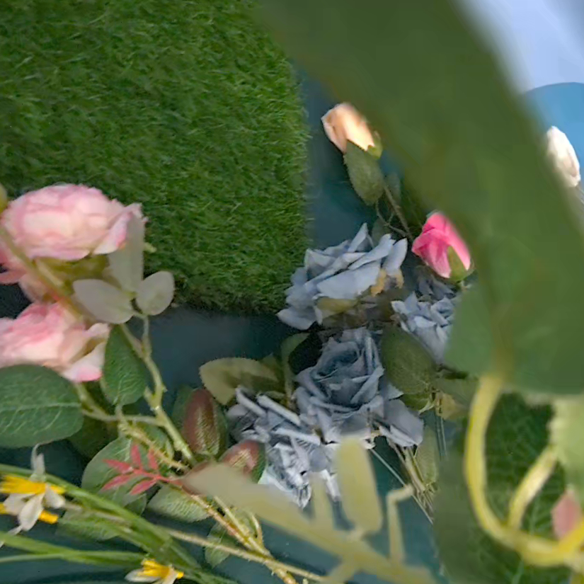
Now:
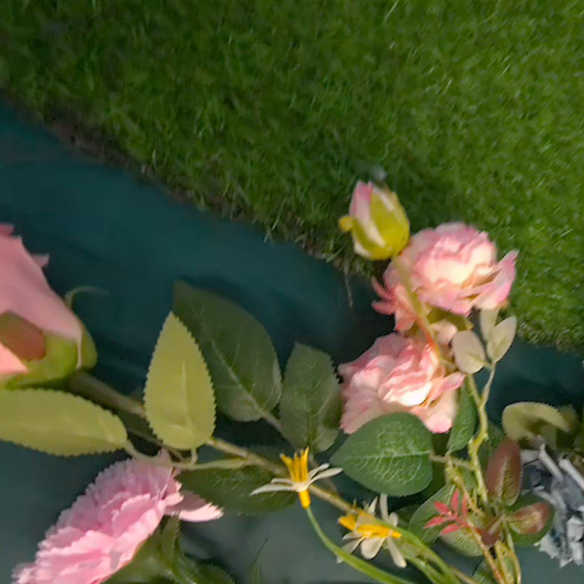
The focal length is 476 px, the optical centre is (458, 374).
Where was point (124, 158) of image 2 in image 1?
out of view
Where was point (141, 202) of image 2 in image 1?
out of view
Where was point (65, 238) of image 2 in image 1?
out of view
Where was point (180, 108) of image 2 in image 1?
out of view
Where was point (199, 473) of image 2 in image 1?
out of view
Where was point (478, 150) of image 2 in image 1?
[111, 135]
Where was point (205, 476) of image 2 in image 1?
out of view
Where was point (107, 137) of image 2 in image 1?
out of view
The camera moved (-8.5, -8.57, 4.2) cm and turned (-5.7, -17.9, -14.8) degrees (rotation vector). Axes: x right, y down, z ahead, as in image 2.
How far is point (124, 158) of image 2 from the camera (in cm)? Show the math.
Same point in image 1: out of view, so can't triangulate
Depth ≈ 20.5 cm
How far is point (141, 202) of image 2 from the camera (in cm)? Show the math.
Same point in image 1: out of view, so can't triangulate
Depth ≈ 21.0 cm
